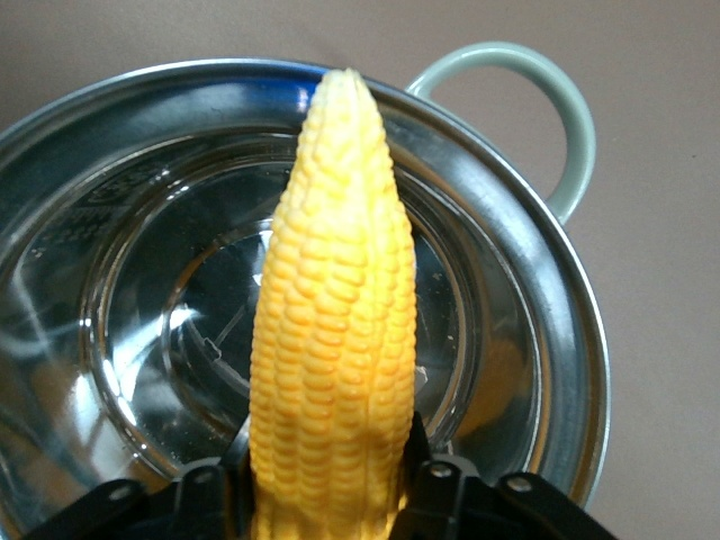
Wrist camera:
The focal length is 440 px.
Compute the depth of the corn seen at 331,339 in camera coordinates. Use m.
0.113 m

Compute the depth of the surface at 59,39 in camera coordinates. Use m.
0.237 m

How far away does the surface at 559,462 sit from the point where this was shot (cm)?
16.1 cm

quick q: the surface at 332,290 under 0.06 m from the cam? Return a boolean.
false

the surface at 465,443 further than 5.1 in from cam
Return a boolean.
true

